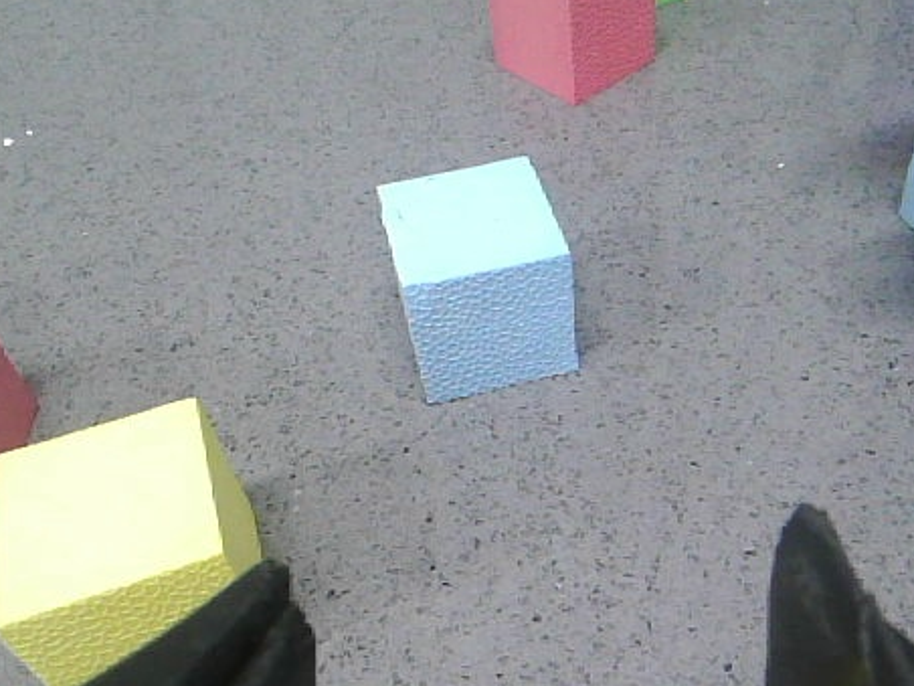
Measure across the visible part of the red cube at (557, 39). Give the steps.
Real span ≈ 8.2 cm
Opposite edges: (494, 39), (654, 39)
Span in pixels = 654 − 494 = 160 px
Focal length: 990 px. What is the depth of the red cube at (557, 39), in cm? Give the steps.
Depth = focal length × real span / span in pixels = 990 × 8.2 / 160 = 50.7 cm
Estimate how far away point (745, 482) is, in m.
0.344
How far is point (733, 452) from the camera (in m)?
0.354
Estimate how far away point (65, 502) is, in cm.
27.9
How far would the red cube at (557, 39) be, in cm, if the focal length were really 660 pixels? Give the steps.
Depth = focal length × real span / span in pixels = 660 × 8.2 / 160 = 33.8 cm
